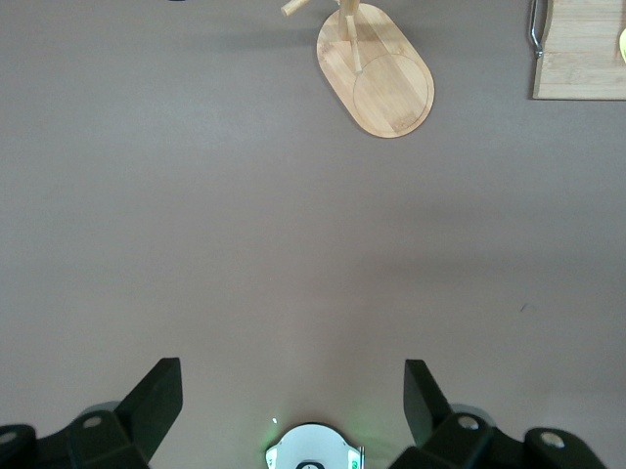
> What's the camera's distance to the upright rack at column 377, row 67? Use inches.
23.6in
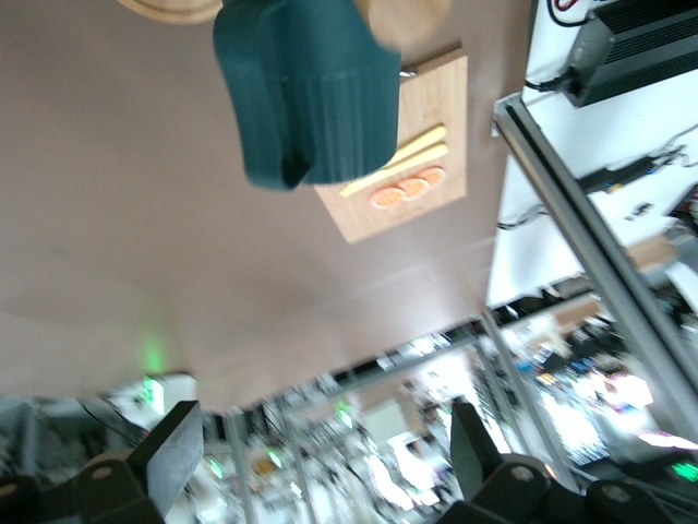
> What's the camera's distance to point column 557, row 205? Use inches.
21.4in
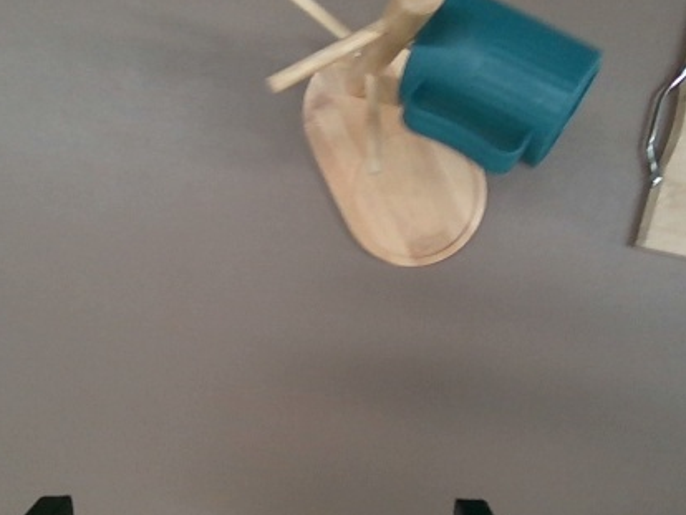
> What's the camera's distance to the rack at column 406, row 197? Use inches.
24.6in
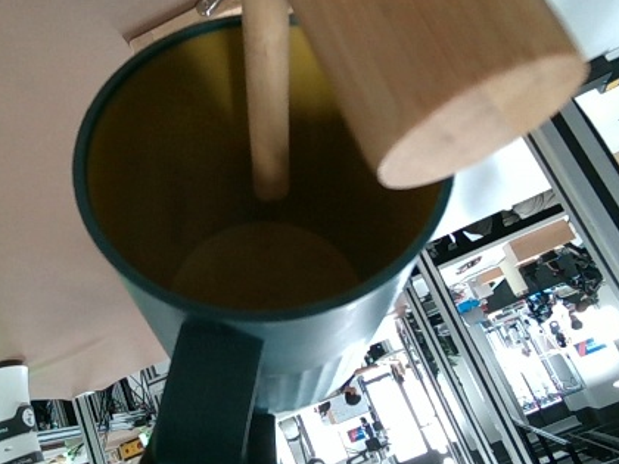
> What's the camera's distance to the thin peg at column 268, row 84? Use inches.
4.6in
